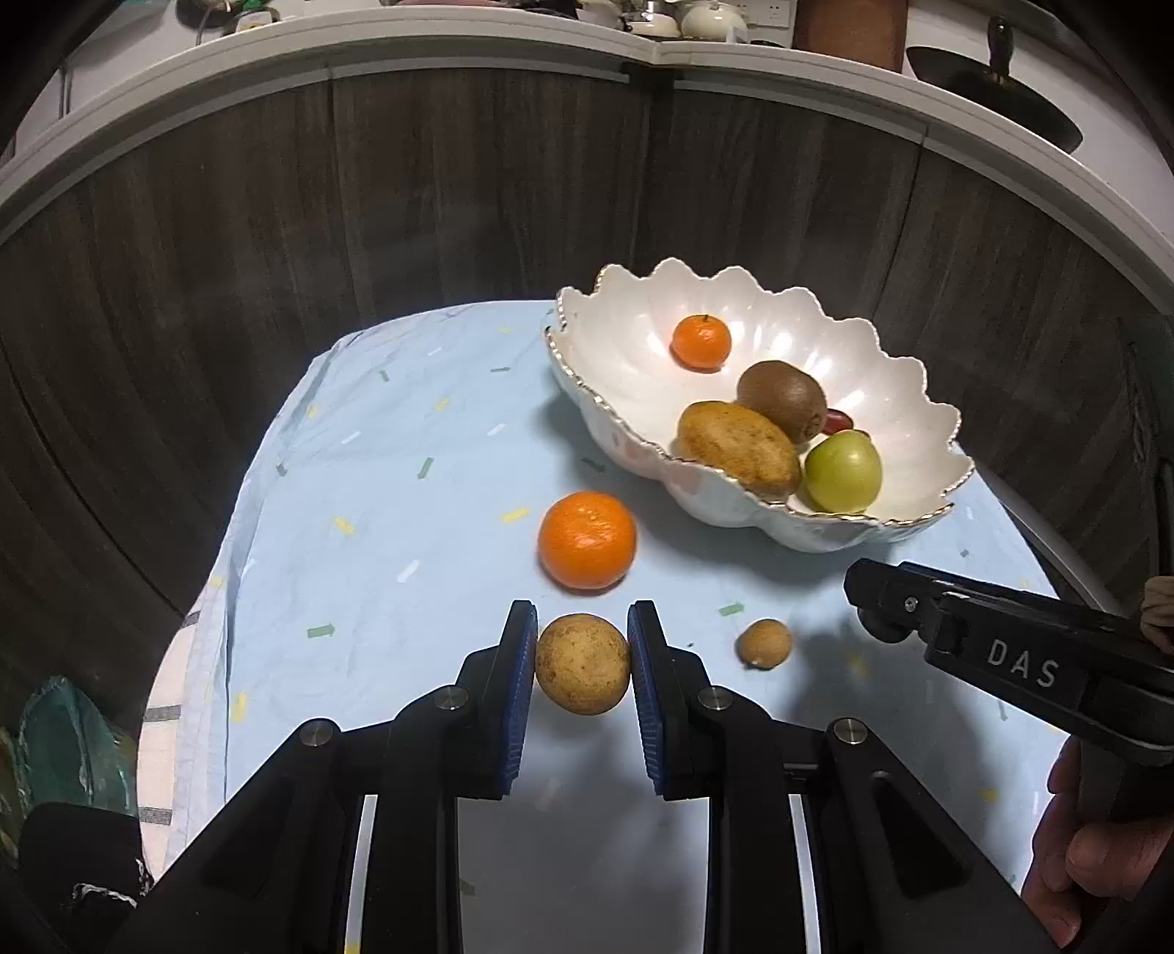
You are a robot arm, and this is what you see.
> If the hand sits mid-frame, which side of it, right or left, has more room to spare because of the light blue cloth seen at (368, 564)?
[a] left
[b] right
b
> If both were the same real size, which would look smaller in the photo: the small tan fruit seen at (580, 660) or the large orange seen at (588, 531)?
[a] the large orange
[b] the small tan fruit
a
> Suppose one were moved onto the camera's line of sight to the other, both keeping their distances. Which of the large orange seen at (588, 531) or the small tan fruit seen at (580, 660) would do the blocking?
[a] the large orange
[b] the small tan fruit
b
